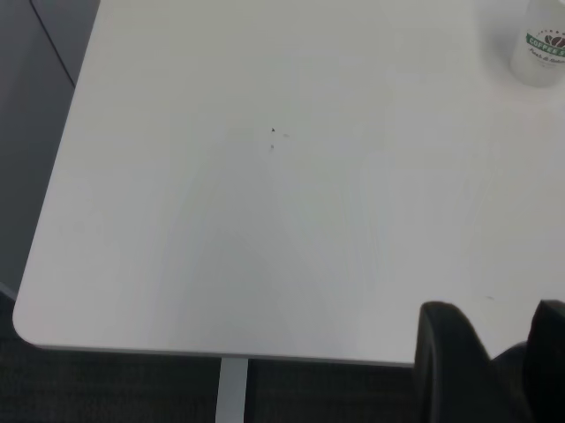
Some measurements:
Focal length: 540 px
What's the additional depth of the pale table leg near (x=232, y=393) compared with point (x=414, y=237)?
63.8 centimetres
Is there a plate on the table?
No
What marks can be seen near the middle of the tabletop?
There are a few small dark specks on the white surface.
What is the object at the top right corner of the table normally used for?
Holding a drink
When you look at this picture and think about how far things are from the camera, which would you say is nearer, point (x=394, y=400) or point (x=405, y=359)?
point (x=405, y=359)
